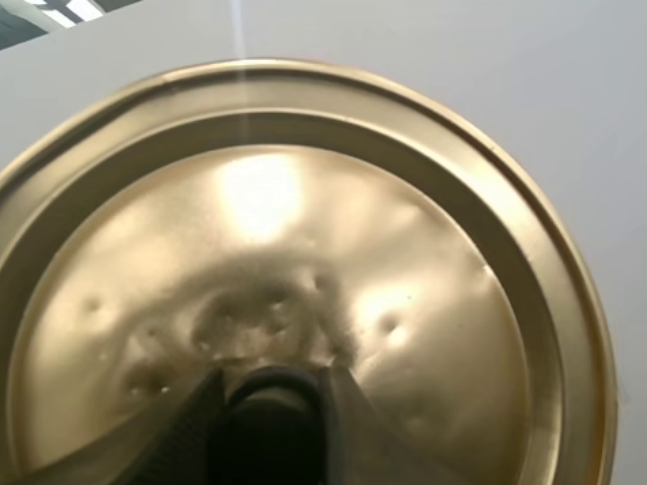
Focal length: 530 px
From the camera's point of view, is the point at column 97, row 472 or the point at column 416, row 40 farther away?

point at column 416, row 40

What's the z-distance of the point at column 394, row 472 from the camera? Measure in centimeters. Round it.

7

How much distance lies between the point at column 7, row 80 and the point at column 616, row 10, point to point? Measure in centimeters. Round it.

34

Depth estimate for the point at column 7, row 80, please. Measure in centimeters. Round it.

28

